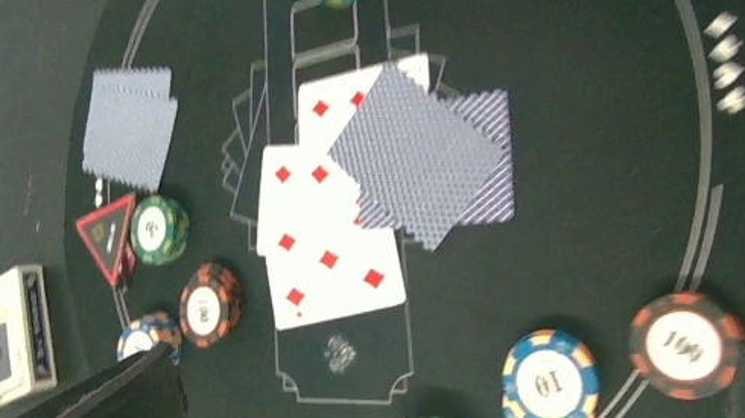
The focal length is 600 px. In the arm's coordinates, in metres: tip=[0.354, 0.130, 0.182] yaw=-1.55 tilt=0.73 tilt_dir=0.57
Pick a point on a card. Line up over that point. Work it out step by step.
Card: at (329, 102)
Spot straight below the gripper: (629, 306)
Error right in the picture ≈ -0.157 m
Error up in the picture ≈ 0.107 m
Picture right, in the arm's axes = (cos(yaw), sin(yaw)) = (cos(-1.55), sin(-1.55)) = (0.021, -1.000)
Picture up, in the arm's axes = (-sin(yaw), cos(yaw)) = (1.000, 0.021)
Move = error right × picture right + error up × picture up = -0.157 × (0.021, -1.000) + 0.107 × (1.000, 0.021) = (0.104, 0.159) m
Goal = tip + move = (0.354, 0.130) + (0.104, 0.159) = (0.458, 0.289) m
Length of the move = √(0.104² + 0.159²) = 0.190 m
Lined up before the move (within 0.02 m)? 0.190 ≥ 0.02, so no
